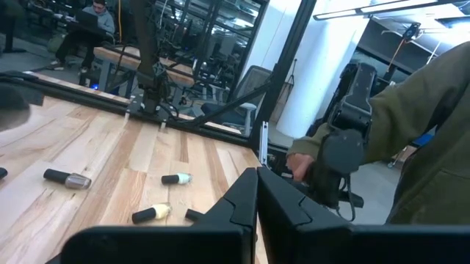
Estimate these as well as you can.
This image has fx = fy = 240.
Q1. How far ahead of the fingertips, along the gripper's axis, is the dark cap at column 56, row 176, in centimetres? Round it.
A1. 22

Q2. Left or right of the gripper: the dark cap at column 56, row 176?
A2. left

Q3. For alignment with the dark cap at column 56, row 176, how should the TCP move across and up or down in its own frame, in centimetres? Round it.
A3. 29 to the left, 13 down

